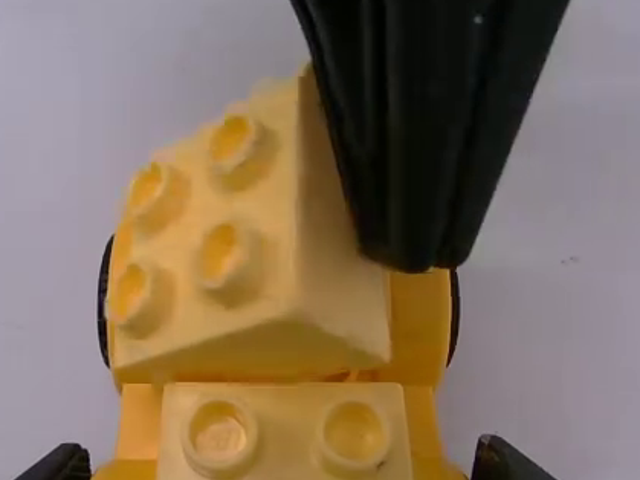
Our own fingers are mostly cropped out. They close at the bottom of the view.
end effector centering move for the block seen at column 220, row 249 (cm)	1 left and 4 up
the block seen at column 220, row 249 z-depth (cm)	7
